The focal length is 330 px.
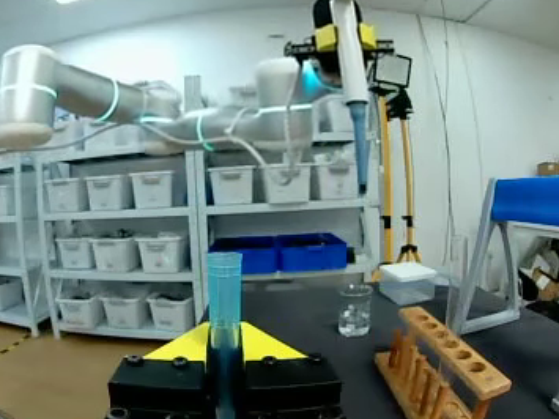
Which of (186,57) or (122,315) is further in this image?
(186,57)

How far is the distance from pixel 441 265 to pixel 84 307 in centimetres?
285.4

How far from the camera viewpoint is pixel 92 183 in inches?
78.24

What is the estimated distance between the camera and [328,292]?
85.3 centimetres

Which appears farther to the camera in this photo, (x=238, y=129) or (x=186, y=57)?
(x=186, y=57)

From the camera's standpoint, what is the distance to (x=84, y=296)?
7.159 feet

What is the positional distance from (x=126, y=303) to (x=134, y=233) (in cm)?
54.4

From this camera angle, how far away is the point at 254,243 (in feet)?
7.867

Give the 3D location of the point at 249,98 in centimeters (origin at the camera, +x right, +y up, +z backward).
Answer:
(-18.2, 72.3, -208.1)

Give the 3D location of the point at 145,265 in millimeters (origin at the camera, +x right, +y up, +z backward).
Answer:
(-850, -364, -1992)

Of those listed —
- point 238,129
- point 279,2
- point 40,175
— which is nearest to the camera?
point 238,129

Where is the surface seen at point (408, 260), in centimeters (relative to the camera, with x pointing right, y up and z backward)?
(89.8, -34.7, -215.8)

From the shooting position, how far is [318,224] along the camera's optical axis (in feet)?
8.463

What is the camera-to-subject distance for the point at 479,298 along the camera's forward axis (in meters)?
0.659

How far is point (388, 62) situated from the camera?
1774mm

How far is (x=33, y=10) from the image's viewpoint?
5.854ft

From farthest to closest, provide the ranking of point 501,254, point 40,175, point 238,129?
point 501,254, point 40,175, point 238,129

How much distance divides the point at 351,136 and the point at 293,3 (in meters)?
1.397

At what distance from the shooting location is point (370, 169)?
240.6 cm

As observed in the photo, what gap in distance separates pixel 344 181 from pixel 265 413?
201.3 centimetres

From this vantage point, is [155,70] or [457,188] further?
[457,188]

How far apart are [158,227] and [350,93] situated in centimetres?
236.4

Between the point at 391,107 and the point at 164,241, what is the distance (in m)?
1.771
